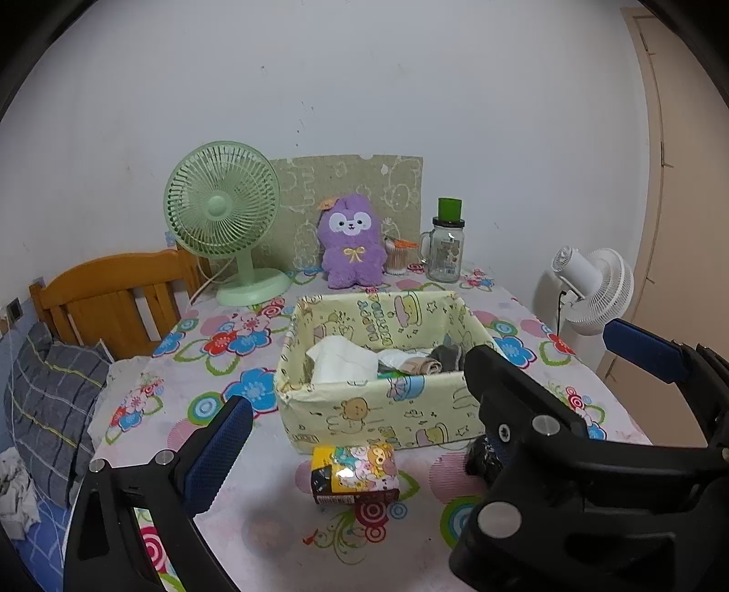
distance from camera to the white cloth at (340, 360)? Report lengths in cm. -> 27.9
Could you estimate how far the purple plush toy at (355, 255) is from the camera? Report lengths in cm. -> 55.9
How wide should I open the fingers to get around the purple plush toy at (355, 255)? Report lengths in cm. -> 12.2
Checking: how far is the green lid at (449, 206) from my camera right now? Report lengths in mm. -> 534
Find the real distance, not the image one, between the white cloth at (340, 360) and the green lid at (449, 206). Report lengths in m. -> 0.424
